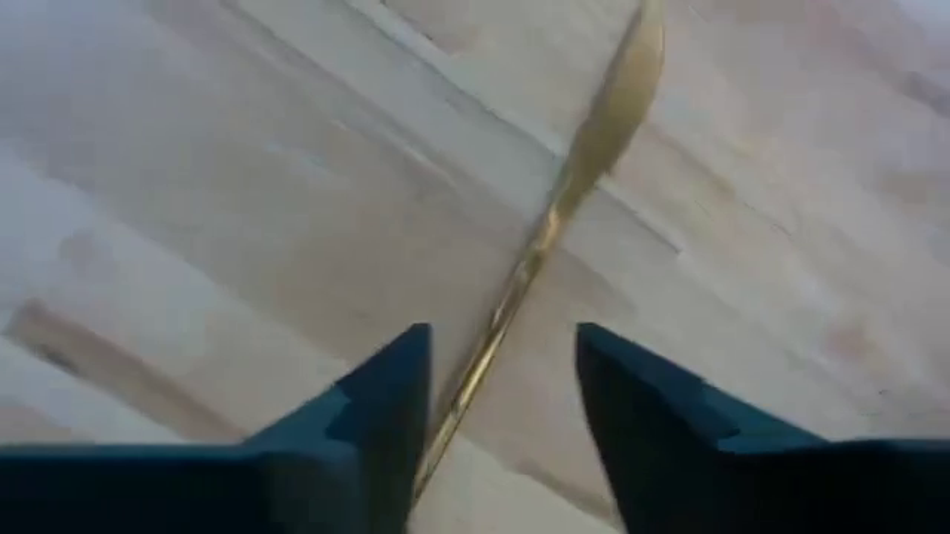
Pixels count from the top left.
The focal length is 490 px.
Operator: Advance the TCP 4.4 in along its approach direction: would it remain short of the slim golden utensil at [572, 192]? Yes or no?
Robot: No
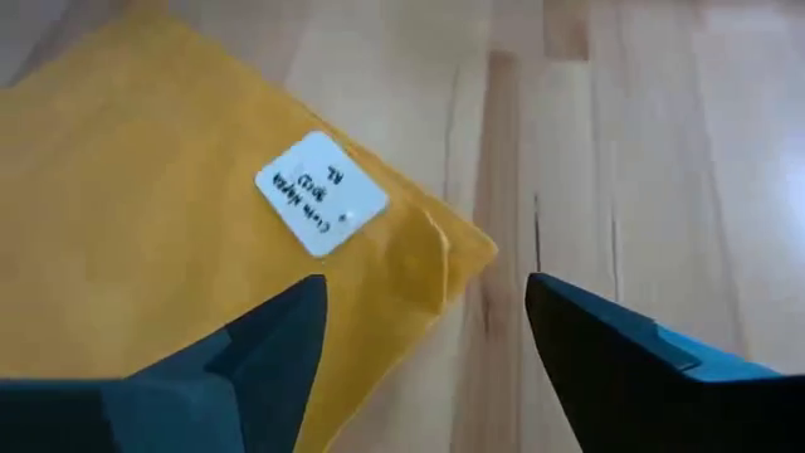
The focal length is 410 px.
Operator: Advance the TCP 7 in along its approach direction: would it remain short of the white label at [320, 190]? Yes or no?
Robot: No
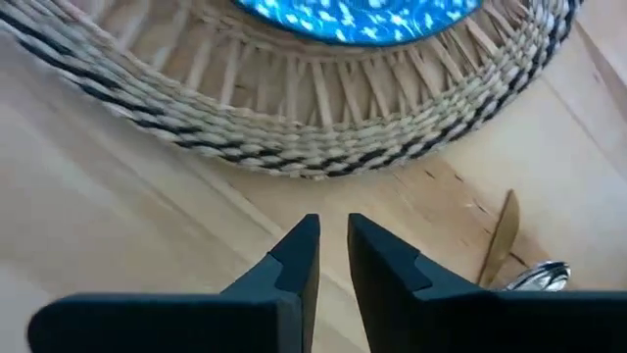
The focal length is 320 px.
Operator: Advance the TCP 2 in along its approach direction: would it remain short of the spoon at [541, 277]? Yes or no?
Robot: Yes
